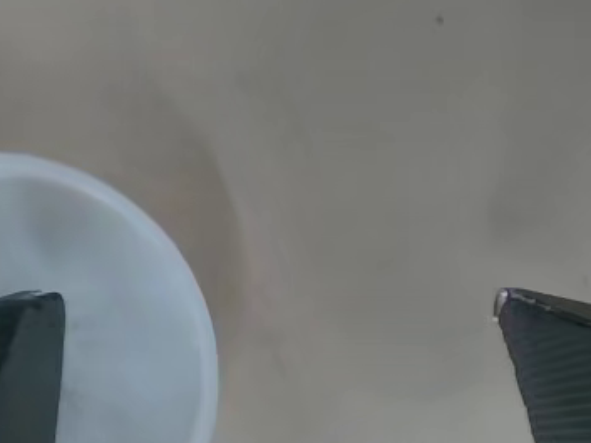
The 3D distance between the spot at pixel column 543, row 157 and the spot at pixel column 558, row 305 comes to 3 centimetres.
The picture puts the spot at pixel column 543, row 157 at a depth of 11 centimetres.
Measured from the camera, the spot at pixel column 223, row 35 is 11 centimetres away.
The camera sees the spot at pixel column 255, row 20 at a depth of 11 centimetres.
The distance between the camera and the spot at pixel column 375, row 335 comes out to 11 centimetres.
